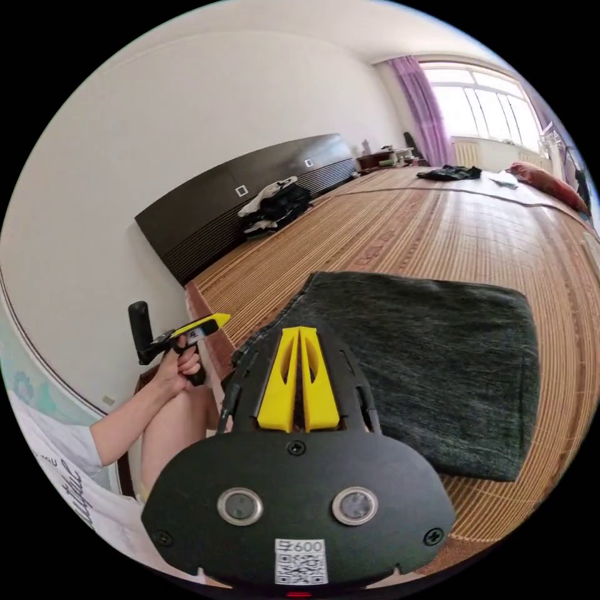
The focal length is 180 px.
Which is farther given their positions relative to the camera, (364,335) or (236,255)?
(236,255)

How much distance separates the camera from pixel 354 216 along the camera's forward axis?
75.0cm

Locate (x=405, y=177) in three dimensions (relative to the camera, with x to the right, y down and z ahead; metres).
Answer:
(0.817, -1.004, 1.001)

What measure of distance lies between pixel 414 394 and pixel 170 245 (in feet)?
5.141

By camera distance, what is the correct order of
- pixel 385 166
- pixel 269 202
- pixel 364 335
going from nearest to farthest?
1. pixel 364 335
2. pixel 269 202
3. pixel 385 166

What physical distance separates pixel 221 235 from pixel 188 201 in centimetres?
40.1

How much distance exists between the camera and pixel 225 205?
122.2 cm

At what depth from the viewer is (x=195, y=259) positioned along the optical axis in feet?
4.011

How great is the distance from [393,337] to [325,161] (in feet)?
7.042

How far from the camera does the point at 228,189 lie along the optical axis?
1190 mm

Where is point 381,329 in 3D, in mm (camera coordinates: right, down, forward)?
(134, 38, 273)

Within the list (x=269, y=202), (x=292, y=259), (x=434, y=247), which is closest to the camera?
(x=434, y=247)

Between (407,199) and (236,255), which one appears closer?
(407,199)

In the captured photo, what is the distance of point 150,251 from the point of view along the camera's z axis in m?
1.059

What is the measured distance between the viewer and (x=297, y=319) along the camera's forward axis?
37.5cm

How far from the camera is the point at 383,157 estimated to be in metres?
1.686

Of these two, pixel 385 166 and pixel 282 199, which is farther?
pixel 385 166

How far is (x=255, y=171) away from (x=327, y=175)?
2.755ft

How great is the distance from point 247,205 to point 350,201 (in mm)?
718

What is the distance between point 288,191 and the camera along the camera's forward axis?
3.221 feet

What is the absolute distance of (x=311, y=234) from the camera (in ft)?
2.590

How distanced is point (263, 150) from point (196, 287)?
54.19 inches

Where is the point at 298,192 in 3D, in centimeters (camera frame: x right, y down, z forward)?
(-1.6, -74.4, 101.4)
